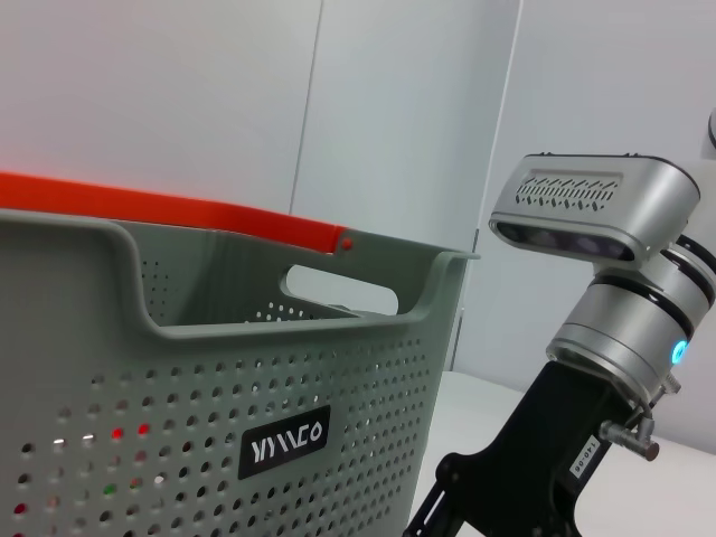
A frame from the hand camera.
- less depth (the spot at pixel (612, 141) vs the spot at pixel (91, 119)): The spot at pixel (91, 119).
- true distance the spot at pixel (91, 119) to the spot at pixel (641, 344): 38.1cm.
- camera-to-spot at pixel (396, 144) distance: 76.8cm.
